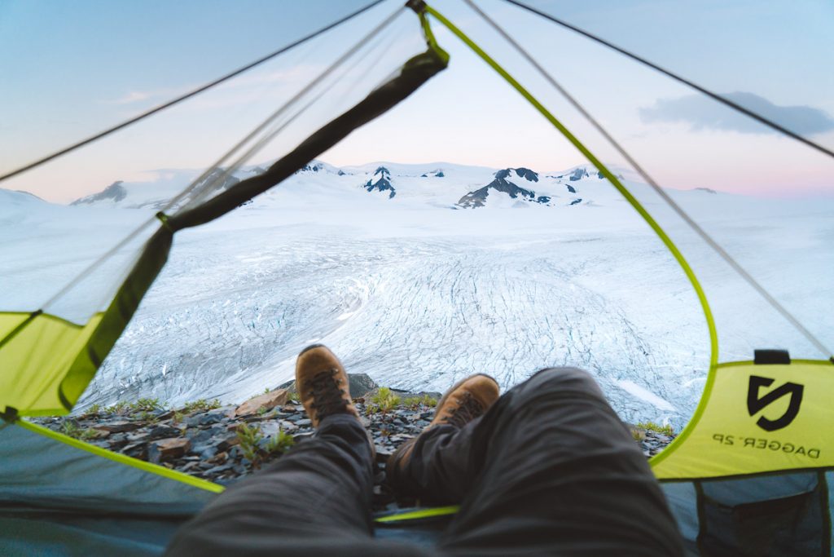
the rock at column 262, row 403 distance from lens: 6.8 ft
